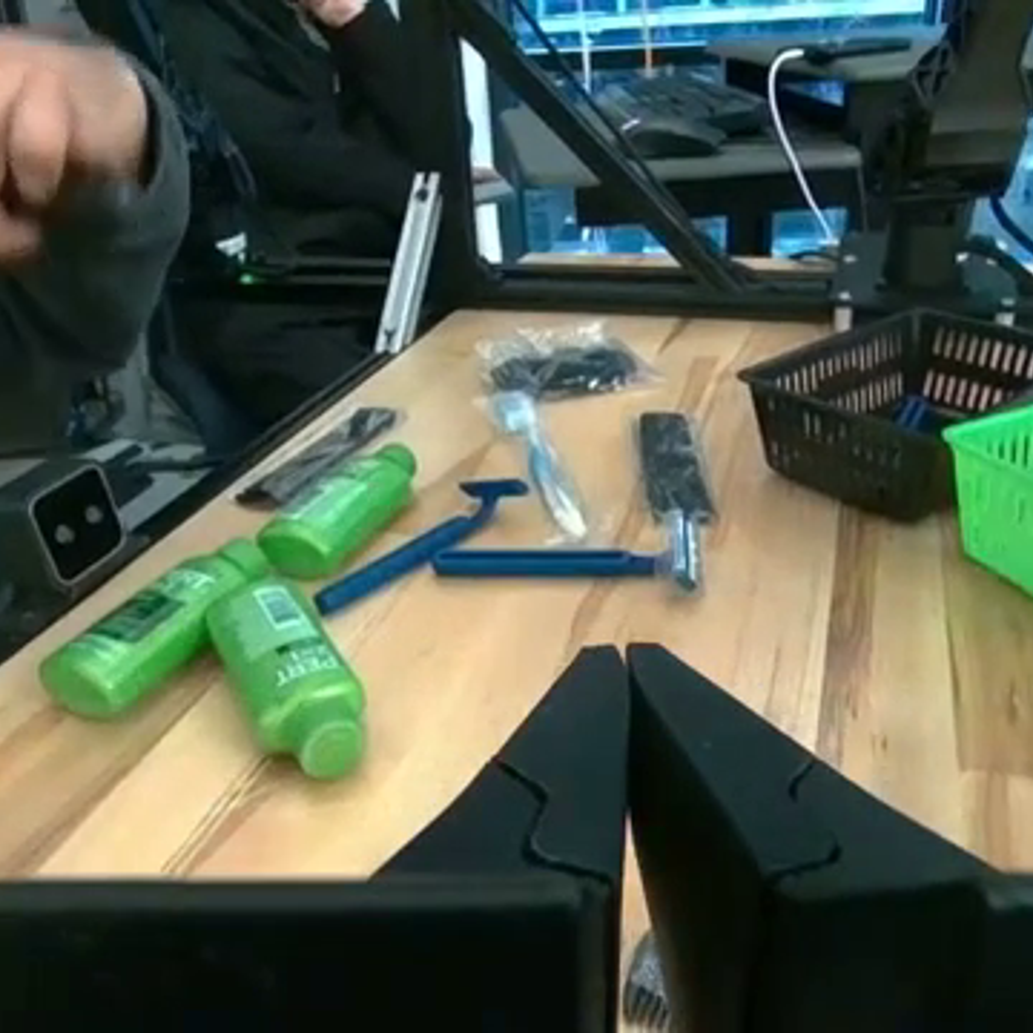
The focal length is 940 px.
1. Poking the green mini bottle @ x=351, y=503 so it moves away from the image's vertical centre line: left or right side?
right
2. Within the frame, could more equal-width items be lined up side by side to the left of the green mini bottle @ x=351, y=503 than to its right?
no
